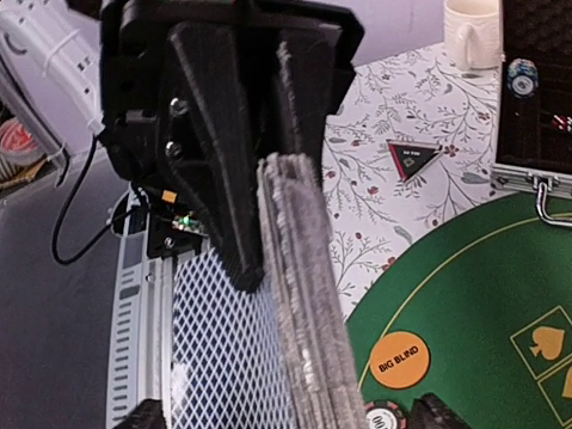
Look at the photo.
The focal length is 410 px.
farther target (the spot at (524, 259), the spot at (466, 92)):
the spot at (466, 92)
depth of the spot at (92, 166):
64.8 centimeters
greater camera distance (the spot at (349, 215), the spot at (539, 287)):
the spot at (349, 215)
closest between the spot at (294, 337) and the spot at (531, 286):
the spot at (294, 337)
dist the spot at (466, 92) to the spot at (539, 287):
29.0 centimeters
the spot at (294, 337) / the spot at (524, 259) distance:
32.6 centimeters
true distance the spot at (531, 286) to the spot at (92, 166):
66.3 centimeters
